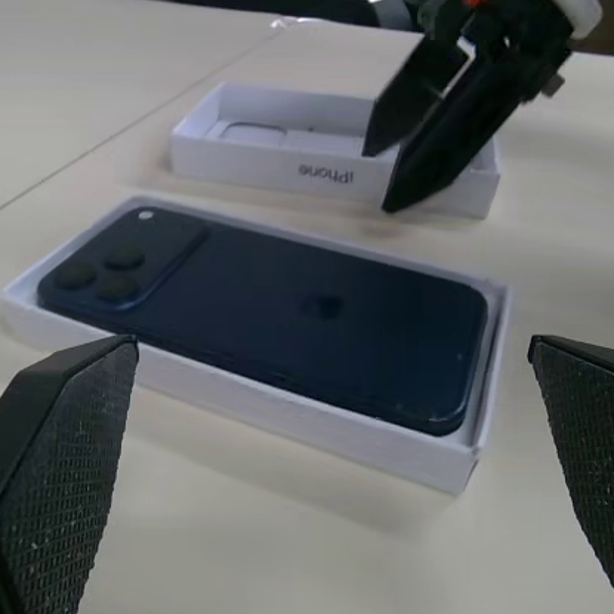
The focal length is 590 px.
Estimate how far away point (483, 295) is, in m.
0.23
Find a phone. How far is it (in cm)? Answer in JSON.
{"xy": [361, 336], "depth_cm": 20.2}
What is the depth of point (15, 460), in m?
0.06
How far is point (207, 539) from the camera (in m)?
0.16
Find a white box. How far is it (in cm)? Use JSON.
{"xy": [434, 462], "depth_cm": 17.2}
